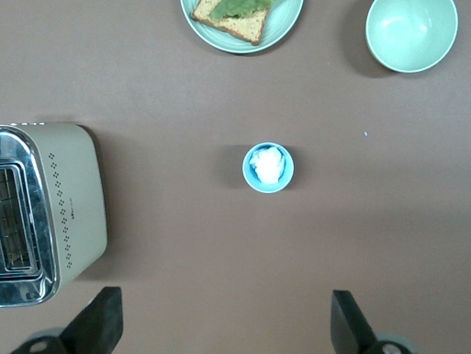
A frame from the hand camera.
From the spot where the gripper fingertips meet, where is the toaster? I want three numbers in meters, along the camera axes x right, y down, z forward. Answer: [-0.277, -0.013, 0.302]
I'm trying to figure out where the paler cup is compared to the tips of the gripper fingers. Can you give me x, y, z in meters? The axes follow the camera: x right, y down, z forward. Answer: [0.041, -0.076, 0.423]
